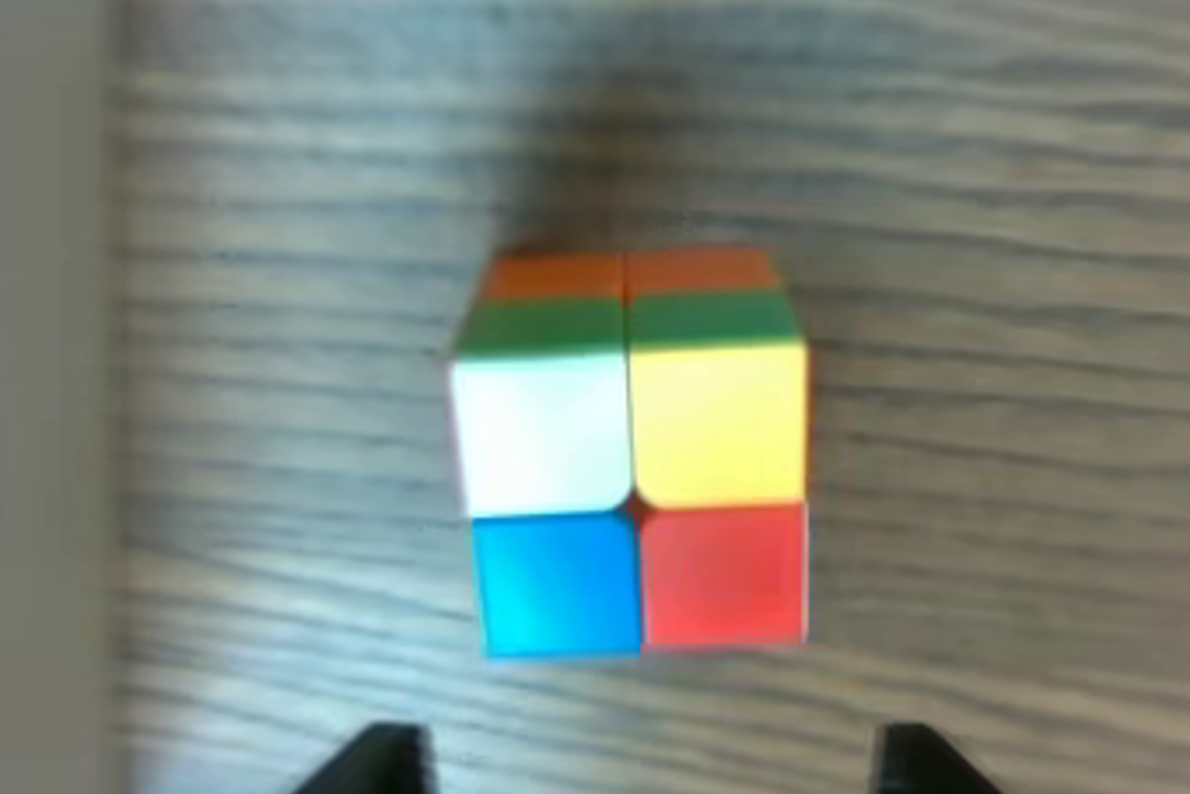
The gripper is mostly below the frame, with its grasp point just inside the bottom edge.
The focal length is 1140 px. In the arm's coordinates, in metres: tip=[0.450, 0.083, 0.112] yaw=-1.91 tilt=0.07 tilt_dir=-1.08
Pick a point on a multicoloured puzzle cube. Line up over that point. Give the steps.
Multicoloured puzzle cube: at (628, 355)
Where the gripper would land: (610, 440)
Gap right in the image ≈ 0.003 m
Gap up in the image ≈ 0.013 m
Image right, in the arm's axes = (cos(yaw), sin(yaw)) = (cos(-1.91), sin(-1.91)) = (-0.333, -0.943)
Image up, in the arm's axes = (-sin(yaw), cos(yaw)) = (0.943, -0.333)
Move = gap right × image right + gap up × image up = 0.003 × (-0.333, -0.943) + 0.013 × (0.943, -0.333) = (0.011, -0.007) m
Target = tip + move = (0.450, 0.083) + (0.011, -0.007) = (0.461, 0.076) m
Distance to move = √(0.011² + (-0.007)²) = 0.013 m
Already lined up (within 0.02 m)? 0.013 < 0.02, so yes
